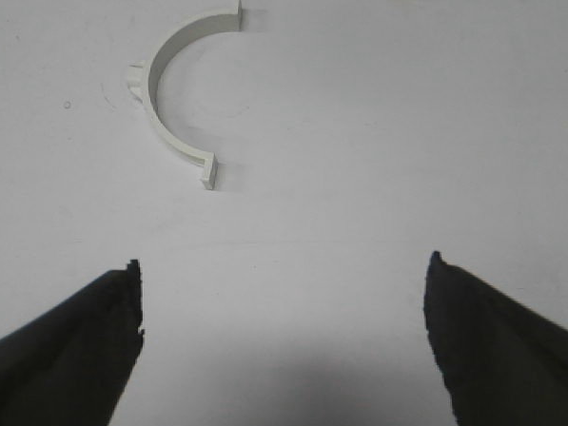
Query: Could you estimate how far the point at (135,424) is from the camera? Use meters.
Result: 0.293 m
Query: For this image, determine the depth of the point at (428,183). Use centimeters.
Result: 32.9 cm
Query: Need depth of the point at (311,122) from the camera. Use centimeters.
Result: 34.1 cm
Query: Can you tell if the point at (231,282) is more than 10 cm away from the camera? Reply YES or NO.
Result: YES
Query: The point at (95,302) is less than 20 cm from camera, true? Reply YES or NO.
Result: YES
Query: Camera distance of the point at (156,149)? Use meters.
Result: 0.336 m
